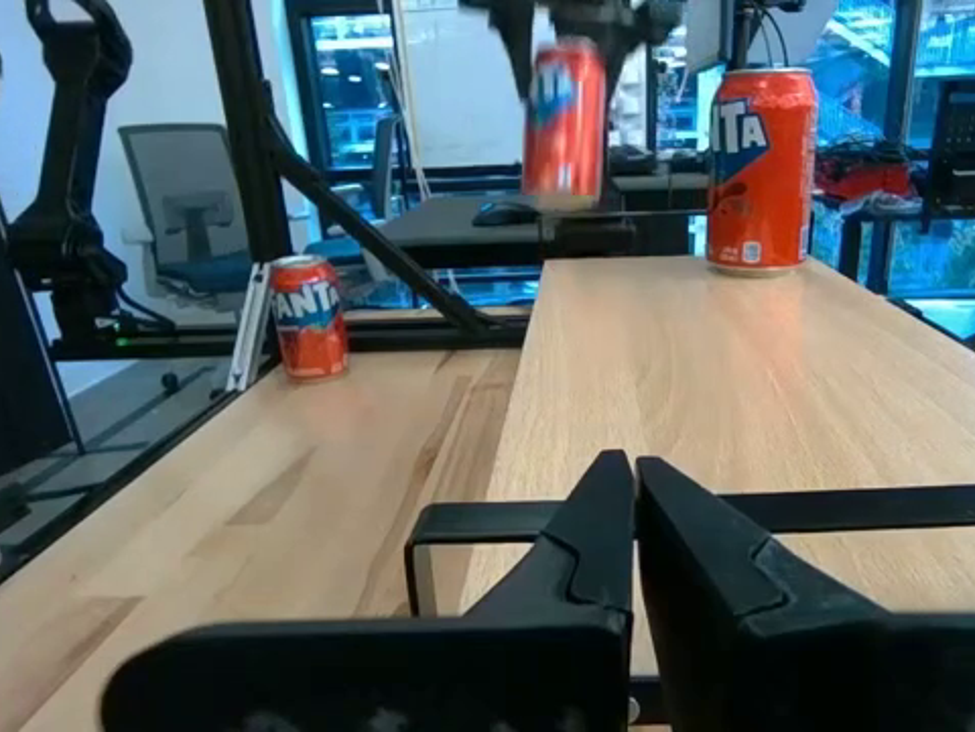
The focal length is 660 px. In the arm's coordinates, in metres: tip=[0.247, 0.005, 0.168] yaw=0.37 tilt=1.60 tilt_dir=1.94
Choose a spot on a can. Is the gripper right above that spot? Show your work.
Can: pixel (766, 102)
Where the gripper would land: (643, 669)
Gap right in the image: about 0.097 m
Gap up in the image: about 0.315 m
Image right, in the arm's axes = (cos(yaw), sin(yaw)) = (cos(0.37), sin(0.37)) = (0.932, 0.362)
Image up, in the arm's axes = (-sin(yaw), cos(yaw)) = (-0.362, 0.932)
Move = gap right * image right + gap up * image up = 0.097 * (0.932, 0.362) + 0.315 * (-0.362, 0.932) = (-0.024, 0.329) m
Target = tip + move = (0.247, 0.005) + (-0.024, 0.329) = (0.223, 0.334) m
Distance to move = sqrt((-0.024)^2 + 0.329^2) = 0.330 m
Lined up (within 0.02 m)? 0.330 >= 0.02, so no
